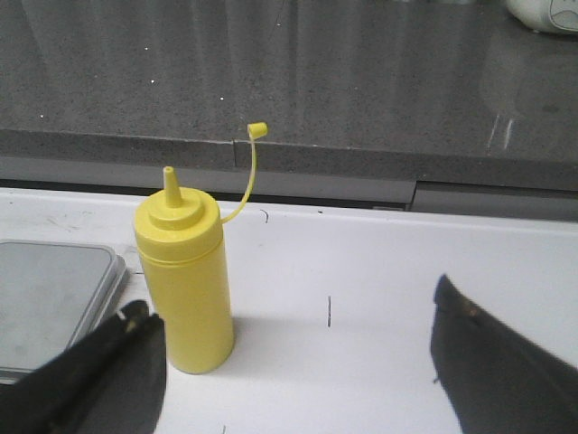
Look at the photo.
[INFO] gripper lateral delta to the bottle: left by 7.8cm
[INFO] range to the bottle: 29.9cm
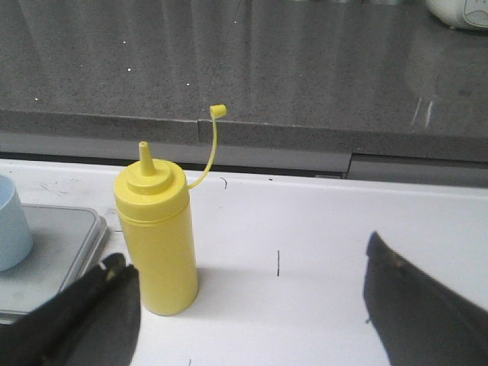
[INFO] gripper lateral delta to the cup: left by 23.5cm
[INFO] range to the cup: 38.7cm
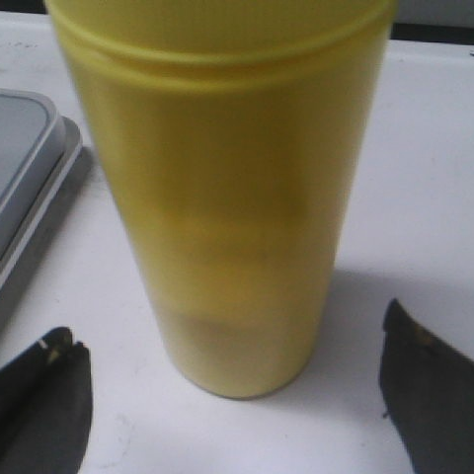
[INFO] gripper lateral delta to the cup: left by 0.2cm
[INFO] range to the cup: 7.9cm
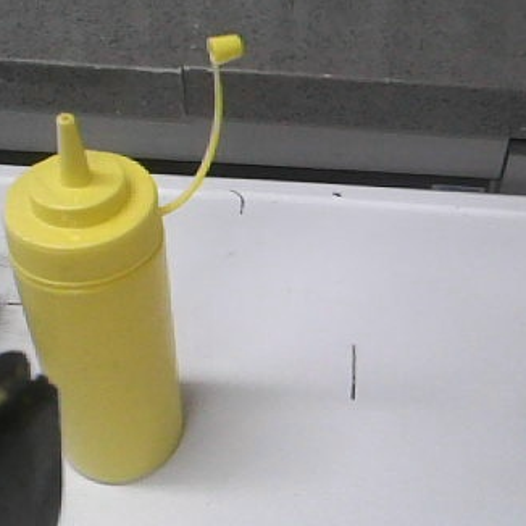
[INFO] gripper lateral delta to the bottle: left by 7.6cm
[INFO] range to the bottle: 29.8cm
